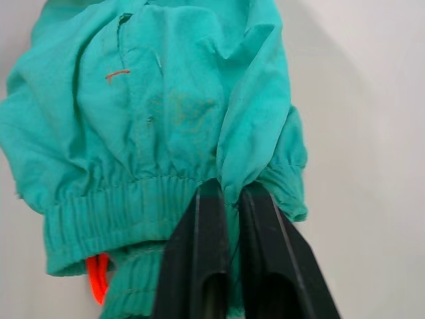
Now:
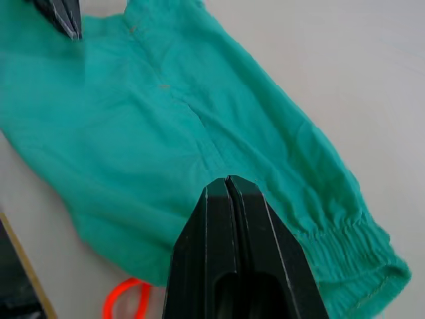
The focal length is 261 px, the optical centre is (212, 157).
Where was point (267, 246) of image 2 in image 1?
on the gripper
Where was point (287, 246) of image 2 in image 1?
on the gripper
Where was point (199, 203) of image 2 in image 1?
on the gripper
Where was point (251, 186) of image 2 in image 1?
on the gripper
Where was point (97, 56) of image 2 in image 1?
out of view
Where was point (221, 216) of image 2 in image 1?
on the gripper
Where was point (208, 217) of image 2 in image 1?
on the gripper
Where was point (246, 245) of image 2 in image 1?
on the gripper
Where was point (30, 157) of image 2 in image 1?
out of view
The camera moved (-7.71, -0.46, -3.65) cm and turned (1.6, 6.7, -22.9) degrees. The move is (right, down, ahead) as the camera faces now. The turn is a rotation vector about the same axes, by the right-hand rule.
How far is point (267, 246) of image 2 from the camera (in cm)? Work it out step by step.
Match in image 1: it moves with the camera, so can't triangulate
Estimated depth ≈ 6.0 cm
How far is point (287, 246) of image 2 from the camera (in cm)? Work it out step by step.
Match in image 1: it moves with the camera, so can't triangulate
Estimated depth ≈ 6.2 cm
